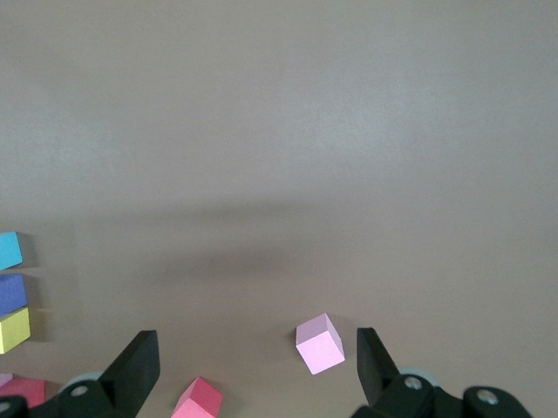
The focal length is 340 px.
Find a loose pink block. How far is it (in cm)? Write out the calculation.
Location: (320, 344)
Opposite edges: (307, 322), (330, 367)
Size in the image = sqrt((330 - 307)**2 + (367 - 322)**2) = 51 px
Actual size ~ 8.1 cm
Distance from the camera = focal length * actual size / size in the image = 340 * 8.1 / 51 = 54.0 cm
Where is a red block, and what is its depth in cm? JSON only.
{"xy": [198, 399], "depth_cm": 59.1}
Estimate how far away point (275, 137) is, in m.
0.559
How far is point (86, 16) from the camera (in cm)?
54.7
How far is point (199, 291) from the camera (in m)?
0.609
